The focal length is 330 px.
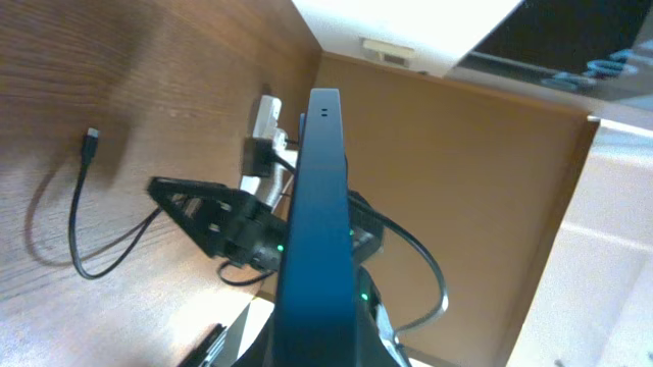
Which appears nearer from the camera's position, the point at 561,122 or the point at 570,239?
the point at 561,122

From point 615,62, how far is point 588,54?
0.06m

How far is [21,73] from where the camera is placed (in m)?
0.22

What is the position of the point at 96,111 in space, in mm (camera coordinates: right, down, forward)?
(-203, -64, 288)

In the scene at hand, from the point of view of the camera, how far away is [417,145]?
3.245ft

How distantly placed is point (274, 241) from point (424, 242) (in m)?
0.76

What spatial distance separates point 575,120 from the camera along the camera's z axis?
92.2 cm

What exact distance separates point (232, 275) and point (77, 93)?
0.57 meters

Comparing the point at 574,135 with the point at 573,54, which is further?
the point at 574,135

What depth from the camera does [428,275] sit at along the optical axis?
1006 millimetres

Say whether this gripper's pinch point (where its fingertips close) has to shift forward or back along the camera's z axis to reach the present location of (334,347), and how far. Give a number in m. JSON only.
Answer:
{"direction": "back", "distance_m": 0.025}

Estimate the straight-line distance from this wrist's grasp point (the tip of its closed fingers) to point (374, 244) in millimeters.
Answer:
245

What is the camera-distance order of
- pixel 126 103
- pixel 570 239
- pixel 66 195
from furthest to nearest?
pixel 570 239
pixel 126 103
pixel 66 195

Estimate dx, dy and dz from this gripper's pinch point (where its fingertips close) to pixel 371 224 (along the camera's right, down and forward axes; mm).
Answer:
(45, 7, 239)

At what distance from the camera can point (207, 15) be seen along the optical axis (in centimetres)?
40.2

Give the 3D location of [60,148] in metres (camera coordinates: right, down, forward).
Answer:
(-0.216, -0.029, 0.265)

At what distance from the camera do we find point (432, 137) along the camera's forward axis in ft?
3.22

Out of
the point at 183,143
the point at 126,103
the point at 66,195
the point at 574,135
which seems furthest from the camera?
the point at 574,135

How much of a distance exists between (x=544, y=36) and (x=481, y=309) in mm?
749

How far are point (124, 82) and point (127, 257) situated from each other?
200mm

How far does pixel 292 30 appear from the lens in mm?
690

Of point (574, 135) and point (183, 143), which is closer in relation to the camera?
point (183, 143)

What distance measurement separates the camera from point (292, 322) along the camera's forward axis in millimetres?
74

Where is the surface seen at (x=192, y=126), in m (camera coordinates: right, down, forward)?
(-0.180, -0.076, 0.439)

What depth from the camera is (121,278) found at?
384mm

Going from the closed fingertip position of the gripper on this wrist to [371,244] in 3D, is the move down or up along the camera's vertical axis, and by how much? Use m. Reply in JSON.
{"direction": "down", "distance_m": 0.027}

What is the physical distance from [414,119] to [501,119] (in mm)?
244
